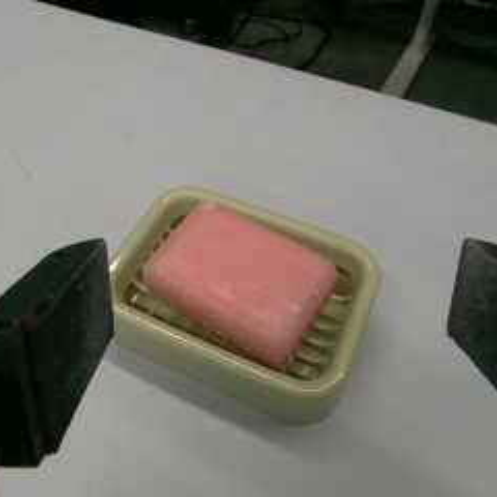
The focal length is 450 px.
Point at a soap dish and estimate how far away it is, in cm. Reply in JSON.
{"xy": [297, 394], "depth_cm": 18.2}
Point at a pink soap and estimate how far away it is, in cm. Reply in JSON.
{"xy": [230, 272], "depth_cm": 19.8}
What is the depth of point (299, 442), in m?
0.20
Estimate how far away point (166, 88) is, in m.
0.35
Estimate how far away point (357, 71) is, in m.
1.46
